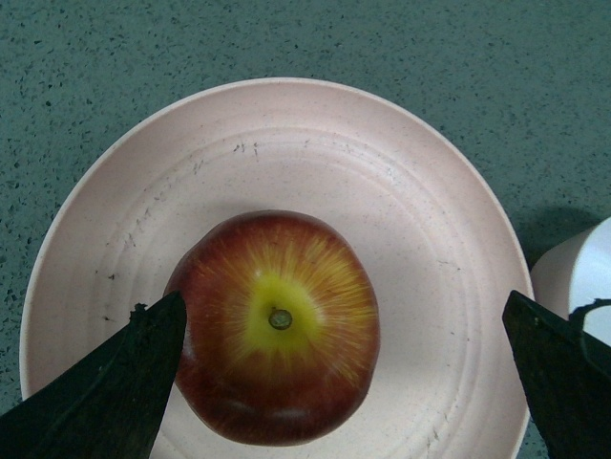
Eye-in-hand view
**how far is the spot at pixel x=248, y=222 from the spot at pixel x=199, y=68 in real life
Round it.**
5 inches.

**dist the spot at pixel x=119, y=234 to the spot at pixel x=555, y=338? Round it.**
6 inches.

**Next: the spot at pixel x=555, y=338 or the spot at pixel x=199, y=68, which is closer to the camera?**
The spot at pixel x=555, y=338.

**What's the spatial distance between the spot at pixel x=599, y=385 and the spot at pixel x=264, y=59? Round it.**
8 inches.

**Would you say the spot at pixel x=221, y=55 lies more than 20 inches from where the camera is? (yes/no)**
No.

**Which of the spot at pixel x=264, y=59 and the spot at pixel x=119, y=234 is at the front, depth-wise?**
The spot at pixel x=119, y=234.

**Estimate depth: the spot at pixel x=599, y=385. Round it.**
3 inches.

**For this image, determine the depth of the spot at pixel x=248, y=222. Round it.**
5 inches.

